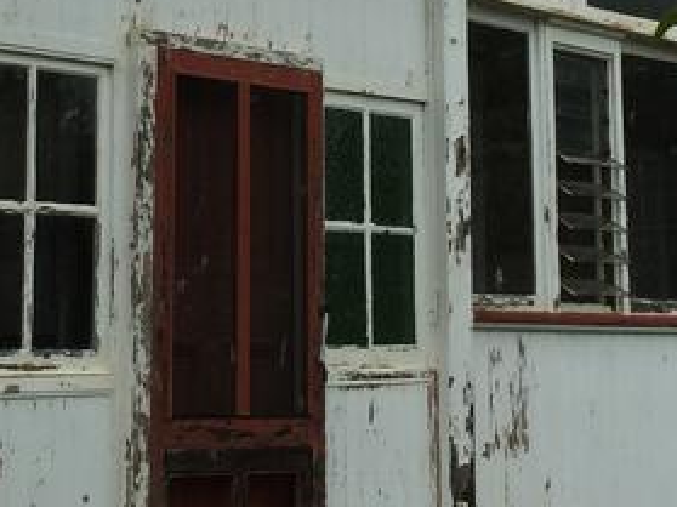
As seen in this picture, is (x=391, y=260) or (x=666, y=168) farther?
(x=666, y=168)

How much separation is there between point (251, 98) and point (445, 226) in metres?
1.03

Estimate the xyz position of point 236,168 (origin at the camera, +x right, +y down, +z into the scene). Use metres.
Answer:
(-0.37, -0.31, 5.71)

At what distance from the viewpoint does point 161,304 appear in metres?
5.44

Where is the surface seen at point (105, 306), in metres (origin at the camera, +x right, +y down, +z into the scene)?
(-0.78, 0.18, 5.36)

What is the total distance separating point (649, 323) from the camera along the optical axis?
732 cm

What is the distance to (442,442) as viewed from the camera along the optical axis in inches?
247

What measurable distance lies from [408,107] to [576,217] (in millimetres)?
1270

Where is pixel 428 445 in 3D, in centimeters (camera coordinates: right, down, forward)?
(36, 76, 625)

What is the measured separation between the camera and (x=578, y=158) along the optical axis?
7.28 meters

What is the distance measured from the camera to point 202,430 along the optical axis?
5550 millimetres

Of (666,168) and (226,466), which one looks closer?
(226,466)

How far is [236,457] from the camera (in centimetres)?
562

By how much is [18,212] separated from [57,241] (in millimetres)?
179

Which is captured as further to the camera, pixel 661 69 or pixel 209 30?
pixel 661 69

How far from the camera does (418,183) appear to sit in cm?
637

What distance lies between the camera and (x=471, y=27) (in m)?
6.85

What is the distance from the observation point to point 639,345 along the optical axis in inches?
287

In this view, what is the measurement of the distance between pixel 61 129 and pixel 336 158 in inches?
46.7

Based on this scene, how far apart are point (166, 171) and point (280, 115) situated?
607mm

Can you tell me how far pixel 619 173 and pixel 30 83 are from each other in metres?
3.23
